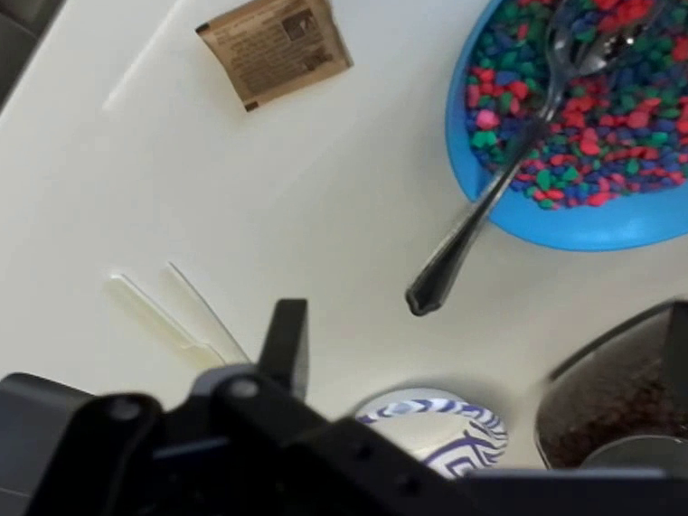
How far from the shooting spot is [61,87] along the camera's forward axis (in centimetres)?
32.8

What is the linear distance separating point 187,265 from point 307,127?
13.0cm

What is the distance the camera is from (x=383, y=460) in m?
0.09

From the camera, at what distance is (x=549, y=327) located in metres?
0.49

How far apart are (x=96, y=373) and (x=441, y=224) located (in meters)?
0.28

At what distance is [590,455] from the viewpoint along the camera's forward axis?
0.42 metres

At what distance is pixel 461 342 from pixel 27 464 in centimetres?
40.6

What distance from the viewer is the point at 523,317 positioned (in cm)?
47.7

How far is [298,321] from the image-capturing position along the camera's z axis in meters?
0.14

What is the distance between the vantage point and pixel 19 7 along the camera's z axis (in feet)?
1.13

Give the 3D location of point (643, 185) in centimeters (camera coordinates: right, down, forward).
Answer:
(15.2, -3.7, 33.3)

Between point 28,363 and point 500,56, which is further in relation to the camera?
point 28,363

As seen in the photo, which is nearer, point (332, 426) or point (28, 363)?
point (332, 426)

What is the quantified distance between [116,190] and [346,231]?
0.14 m

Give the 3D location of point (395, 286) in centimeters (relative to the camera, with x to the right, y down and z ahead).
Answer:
(3.5, 1.9, 44.6)

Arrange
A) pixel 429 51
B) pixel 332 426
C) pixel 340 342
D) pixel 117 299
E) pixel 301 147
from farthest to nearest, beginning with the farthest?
pixel 340 342 > pixel 117 299 > pixel 301 147 > pixel 429 51 > pixel 332 426

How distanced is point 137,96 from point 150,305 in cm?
16.4

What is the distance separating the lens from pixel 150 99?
0.34 meters

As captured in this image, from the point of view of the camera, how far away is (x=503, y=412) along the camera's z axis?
57.3 cm

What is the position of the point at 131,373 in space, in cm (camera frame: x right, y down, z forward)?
(-16.0, 8.8, 50.4)

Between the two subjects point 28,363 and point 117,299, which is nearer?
point 117,299

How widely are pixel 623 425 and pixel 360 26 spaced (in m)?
0.29

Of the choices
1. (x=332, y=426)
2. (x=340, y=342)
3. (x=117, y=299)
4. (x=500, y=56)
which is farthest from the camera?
(x=340, y=342)
